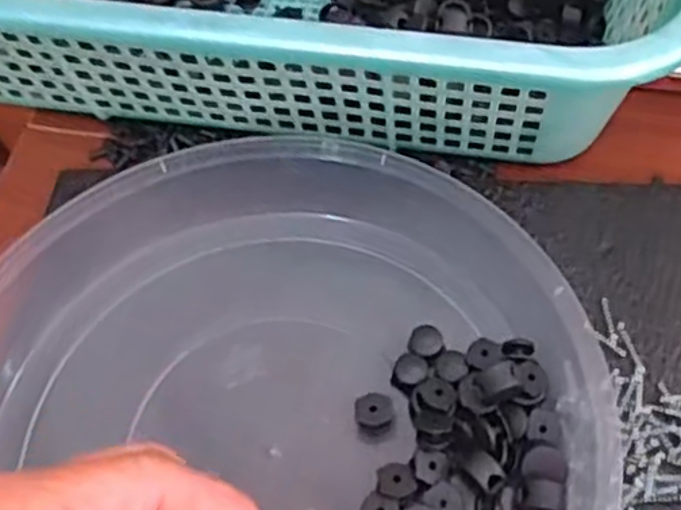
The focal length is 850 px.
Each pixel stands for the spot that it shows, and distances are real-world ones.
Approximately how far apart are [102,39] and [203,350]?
133 millimetres

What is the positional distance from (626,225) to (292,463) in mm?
173

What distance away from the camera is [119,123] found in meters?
0.411

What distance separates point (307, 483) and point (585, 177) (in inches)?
7.27

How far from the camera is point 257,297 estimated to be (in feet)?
1.152

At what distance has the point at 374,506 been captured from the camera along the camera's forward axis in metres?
0.297

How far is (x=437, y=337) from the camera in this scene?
1.088ft

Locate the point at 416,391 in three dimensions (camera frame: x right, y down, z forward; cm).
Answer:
(2.9, 5.0, 31.5)

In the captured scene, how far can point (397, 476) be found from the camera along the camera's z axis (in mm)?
301

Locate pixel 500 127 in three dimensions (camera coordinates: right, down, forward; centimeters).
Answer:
(6.8, -5.4, 35.0)

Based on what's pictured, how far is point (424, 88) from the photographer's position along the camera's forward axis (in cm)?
33.4

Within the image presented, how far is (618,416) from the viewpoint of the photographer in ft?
1.022

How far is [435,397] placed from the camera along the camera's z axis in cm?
31.3

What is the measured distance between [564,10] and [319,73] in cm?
14.7

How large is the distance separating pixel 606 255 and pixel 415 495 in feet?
0.432

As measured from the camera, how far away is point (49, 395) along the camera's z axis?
335 mm

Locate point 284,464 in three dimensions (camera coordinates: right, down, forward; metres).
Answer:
(-0.019, 0.076, 0.316)
